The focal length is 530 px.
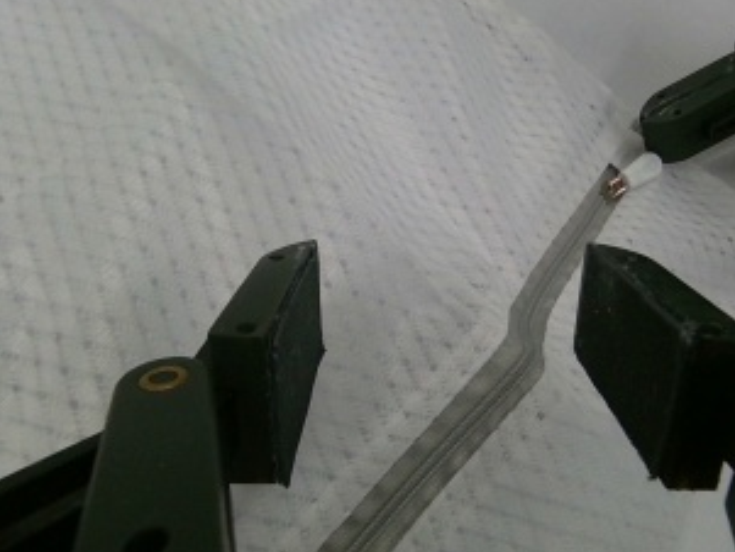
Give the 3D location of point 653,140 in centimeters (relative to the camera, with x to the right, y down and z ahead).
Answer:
(11.0, -5.2, 19.6)

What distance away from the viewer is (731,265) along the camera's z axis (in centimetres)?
20.2

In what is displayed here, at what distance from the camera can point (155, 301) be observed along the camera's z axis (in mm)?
140

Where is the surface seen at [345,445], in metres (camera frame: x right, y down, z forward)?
(-0.005, 0.044, 0.137)

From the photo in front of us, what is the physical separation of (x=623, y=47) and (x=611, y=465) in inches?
7.62

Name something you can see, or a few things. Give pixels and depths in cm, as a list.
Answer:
- small metal stop [616,186]: 20.2 cm

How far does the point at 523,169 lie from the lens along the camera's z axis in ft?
0.635

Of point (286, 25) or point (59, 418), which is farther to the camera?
point (286, 25)

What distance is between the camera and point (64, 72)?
0.525ft

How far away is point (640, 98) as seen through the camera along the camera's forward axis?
0.231 m

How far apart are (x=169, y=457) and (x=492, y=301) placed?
0.125 m

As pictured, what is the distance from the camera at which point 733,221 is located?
21.1 cm

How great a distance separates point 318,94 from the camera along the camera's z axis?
7.16 inches

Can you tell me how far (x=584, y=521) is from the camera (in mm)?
145

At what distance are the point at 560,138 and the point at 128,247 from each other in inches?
6.29

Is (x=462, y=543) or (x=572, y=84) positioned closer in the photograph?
(x=462, y=543)

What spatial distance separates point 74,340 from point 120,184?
45 mm

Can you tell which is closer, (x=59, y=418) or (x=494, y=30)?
(x=59, y=418)
